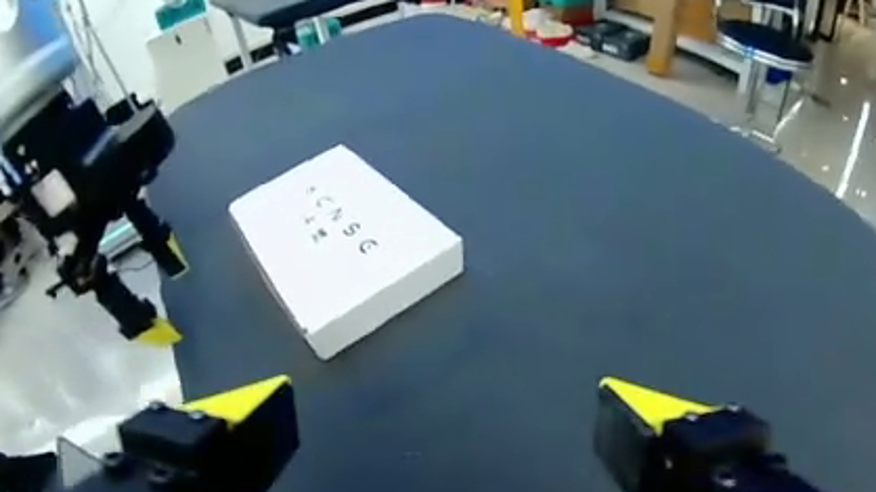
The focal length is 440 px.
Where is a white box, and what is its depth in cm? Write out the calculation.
Location: (351, 252)
Endpoints: (271, 286), (407, 199)
Apparent size = √((407 − 271)² + (286 − 199)²) = 161 px
Real size ≈ 14.2 cm
Distance = focal length × real size / apparent size = 440 × 14.2 / 161 = 38.8 cm
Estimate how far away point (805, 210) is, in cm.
38.0
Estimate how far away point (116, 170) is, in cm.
21.1
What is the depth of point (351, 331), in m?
0.32
